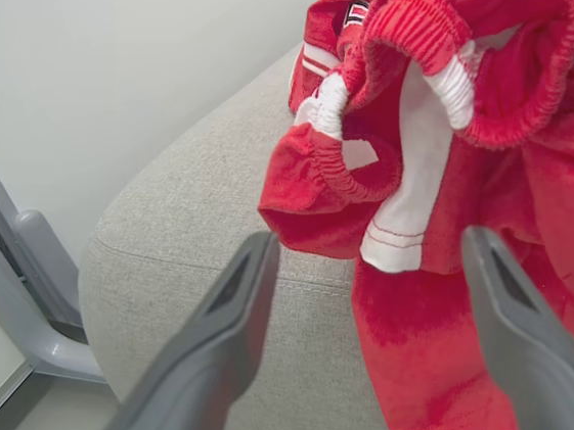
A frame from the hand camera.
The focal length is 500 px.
The grey metal frame leg near (24, 304) — depth?
Answer: 27.2 inches
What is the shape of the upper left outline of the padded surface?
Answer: Smoothly curved and rounded
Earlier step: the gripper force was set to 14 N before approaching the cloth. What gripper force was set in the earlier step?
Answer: 14 N
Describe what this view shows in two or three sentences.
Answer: A crumpled red garment with white stripes and ribbed edges lies over a light grey padded surface that looks like a seat. Two grey gripper fingers reach in from the bottom of the view. A pale wall is behind, and part of a grey frame shows at the left edge.
Depth-wise, the point at (408, 324) or the point near (465, 151): which comes first?
Answer: the point near (465, 151)
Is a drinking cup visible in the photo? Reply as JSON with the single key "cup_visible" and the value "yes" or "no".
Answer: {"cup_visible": "no"}
